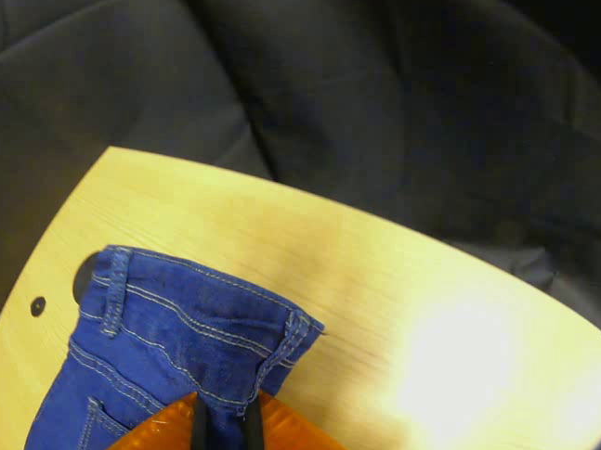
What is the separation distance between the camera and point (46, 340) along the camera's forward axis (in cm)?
18.0

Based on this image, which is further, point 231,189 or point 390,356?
point 231,189

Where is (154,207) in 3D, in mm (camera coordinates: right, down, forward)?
(-126, -21, 238)

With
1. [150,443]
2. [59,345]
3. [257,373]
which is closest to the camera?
[150,443]

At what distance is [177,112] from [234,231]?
0.931ft

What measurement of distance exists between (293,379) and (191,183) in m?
0.194

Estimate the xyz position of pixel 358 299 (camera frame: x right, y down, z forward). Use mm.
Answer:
(37, 49, 174)

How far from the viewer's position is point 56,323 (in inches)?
7.46

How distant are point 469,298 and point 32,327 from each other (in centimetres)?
38.3

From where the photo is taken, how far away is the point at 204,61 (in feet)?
1.230

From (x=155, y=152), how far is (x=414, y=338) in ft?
1.313

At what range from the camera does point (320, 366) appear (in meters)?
0.155

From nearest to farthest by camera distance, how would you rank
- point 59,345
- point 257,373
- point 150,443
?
point 150,443, point 257,373, point 59,345

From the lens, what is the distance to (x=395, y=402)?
0.138 m

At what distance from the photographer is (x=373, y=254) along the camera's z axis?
18.8 cm

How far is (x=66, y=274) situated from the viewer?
0.714 ft

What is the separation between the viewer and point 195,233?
216 mm

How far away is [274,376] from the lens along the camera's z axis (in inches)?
5.16

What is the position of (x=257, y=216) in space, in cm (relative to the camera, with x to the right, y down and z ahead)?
(-3.1, -0.7, 21.5)

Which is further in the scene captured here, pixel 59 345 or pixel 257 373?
pixel 59 345

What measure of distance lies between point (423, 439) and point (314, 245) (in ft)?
0.520

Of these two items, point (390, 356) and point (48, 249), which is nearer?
point (390, 356)

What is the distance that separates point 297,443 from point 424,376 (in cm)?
10.3
